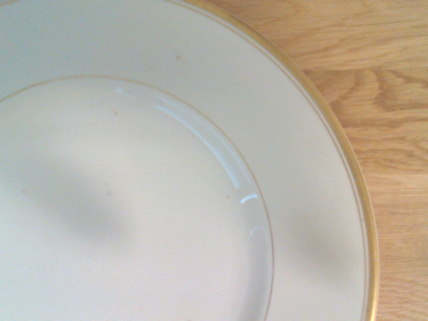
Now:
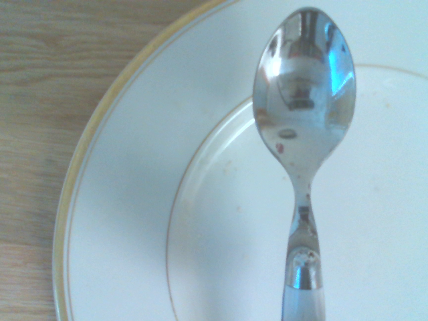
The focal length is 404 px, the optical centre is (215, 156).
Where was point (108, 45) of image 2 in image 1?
out of view
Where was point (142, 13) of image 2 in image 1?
out of view
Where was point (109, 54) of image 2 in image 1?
out of view
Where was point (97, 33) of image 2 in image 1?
out of view
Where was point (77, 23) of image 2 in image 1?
out of view
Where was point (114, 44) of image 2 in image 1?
out of view
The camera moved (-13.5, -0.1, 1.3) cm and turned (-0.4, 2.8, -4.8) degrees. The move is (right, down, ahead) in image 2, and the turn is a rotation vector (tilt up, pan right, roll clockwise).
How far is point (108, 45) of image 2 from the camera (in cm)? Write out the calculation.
In image 1: out of view, so can't triangulate
Depth by eye ~ 17.5 cm
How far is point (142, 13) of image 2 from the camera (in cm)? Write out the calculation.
In image 1: out of view, so can't triangulate
Depth by eye ~ 17.5 cm
